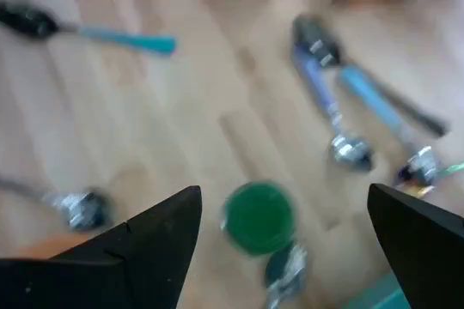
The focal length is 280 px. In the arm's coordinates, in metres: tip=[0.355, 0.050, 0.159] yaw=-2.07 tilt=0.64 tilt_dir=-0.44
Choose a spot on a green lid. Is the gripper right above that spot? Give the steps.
Green lid: pixel (259, 217)
Going straight down, the gripper lands at: (286, 211)
Offset right in the picture ≈ -0.016 m
Offset up in the picture ≈ -0.003 m
Picture right, in the arm's axes = (cos(yaw), sin(yaw)) = (cos(-2.07), sin(-2.07)) = (-0.479, -0.878)
Picture up, in the arm's axes = (-sin(yaw), cos(yaw)) = (0.878, -0.479)
Move = offset right · picture right + offset up · picture up = -0.016 · (-0.479, -0.878) + (-0.003) · (0.878, -0.479) = (0.005, 0.015) m
Target = tip + move = (0.355, 0.050) + (0.005, 0.015) = (0.360, 0.065) m
Distance to move = √(0.005² + 0.015²) = 0.016 m
Lined up (within 0.02 m)? 0.016 < 0.02, so yes
